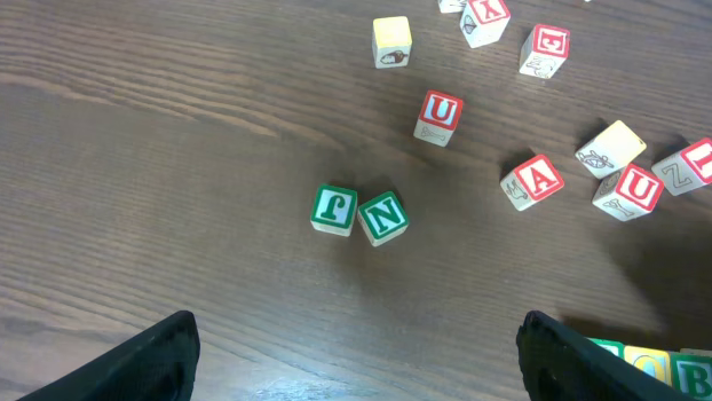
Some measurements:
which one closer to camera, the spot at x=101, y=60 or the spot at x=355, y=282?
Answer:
The spot at x=355, y=282
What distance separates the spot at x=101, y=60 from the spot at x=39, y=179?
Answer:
~12.4 centimetres
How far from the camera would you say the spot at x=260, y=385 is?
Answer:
~27.0 centimetres
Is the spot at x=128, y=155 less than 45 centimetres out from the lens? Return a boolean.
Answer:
True
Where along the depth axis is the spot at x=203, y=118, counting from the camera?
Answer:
~33.1 centimetres
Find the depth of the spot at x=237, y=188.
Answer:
~31.3 centimetres
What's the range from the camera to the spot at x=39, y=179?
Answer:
~31.6 centimetres
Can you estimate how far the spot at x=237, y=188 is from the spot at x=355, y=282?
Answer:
~12.6 centimetres
